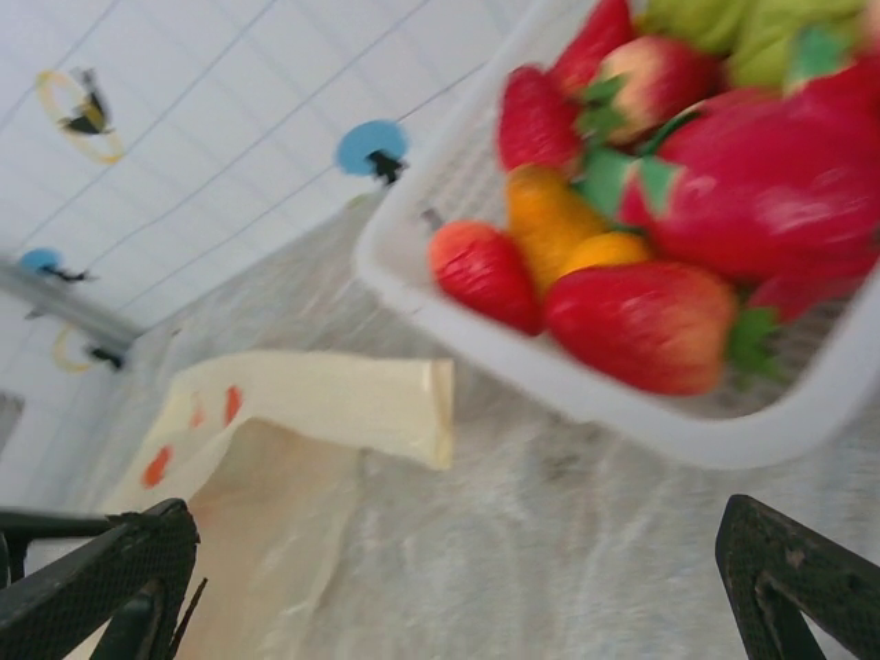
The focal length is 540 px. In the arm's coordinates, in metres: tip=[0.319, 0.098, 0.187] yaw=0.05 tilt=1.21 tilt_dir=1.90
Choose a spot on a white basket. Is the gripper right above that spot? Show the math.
White basket: at (729, 429)
Where the gripper would land: (721, 649)
Gap right in the image: about 0.040 m
Gap up in the image: about 0.038 m
Image right, in the arm's axes = (cos(yaw), sin(yaw)) = (cos(0.05), sin(0.05)) = (0.999, 0.050)
Image up, in the arm's axes = (-sin(yaw), cos(yaw)) = (-0.050, 0.999)
Move = gap right * image right + gap up * image up = 0.040 * (0.999, 0.050) + 0.038 * (-0.050, 0.999) = (0.038, 0.040) m
New position = tip + move = (0.319, 0.098) + (0.038, 0.040) = (0.357, 0.138) m
Length of the move = sqrt(0.038^2 + 0.040^2) = 0.055 m
Lined up (within 0.02 m)? 0.055 >= 0.02, so no
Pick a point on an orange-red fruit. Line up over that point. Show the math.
Orange-red fruit: at (649, 323)
Where the gripper would land: (721, 649)
Gap right in the image: about 0.023 m (as if seen from straight overhead; perspective puts the point's pixel left of the landing spot)
Gap up in the image: about 0.097 m
Image right, in the arm's axes = (cos(yaw), sin(yaw)) = (cos(0.05), sin(0.05)) = (0.999, 0.050)
Image up, in the arm's axes = (-sin(yaw), cos(yaw)) = (-0.050, 0.999)
Move = gap right * image right + gap up * image up = 0.023 * (0.999, 0.050) + 0.097 * (-0.050, 0.999) = (0.018, 0.098) m
New position = tip + move = (0.319, 0.098) + (0.018, 0.098) = (0.337, 0.196) m
Length of the move = sqrt(0.018^2 + 0.098^2) = 0.100 m
Lined up already (within 0.02 m)? 0.100 >= 0.02, so no
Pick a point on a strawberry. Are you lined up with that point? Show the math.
Strawberry: at (536, 127)
Where the gripper would land: (721, 649)
Gap right in the image: about -0.004 m
Gap up in the image: about 0.245 m
Image right, in the arm's axes = (cos(yaw), sin(yaw)) = (cos(0.05), sin(0.05)) = (0.999, 0.050)
Image up, in the arm's axes = (-sin(yaw), cos(yaw)) = (-0.050, 0.999)
Move = gap right * image right + gap up * image up = -0.004 * (0.999, 0.050) + 0.245 * (-0.050, 0.999) = (-0.016, 0.245) m
New position = tip + move = (0.319, 0.098) + (-0.016, 0.245) = (0.303, 0.343) m
Length of the move = sqrt((-0.016)^2 + 0.245^2) = 0.246 m
Lined up (within 0.02 m)? 0.246 >= 0.02, so no
